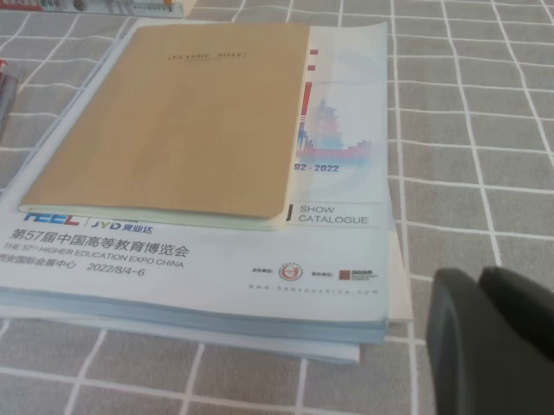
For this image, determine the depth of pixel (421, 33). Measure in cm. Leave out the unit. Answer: 46.6
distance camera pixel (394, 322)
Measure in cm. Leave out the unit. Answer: 24.9
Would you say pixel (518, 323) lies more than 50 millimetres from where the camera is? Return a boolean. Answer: true
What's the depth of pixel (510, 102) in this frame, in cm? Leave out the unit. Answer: 38.5
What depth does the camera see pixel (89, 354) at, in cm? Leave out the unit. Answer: 24.0
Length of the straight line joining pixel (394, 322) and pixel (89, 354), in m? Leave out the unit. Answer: 0.142
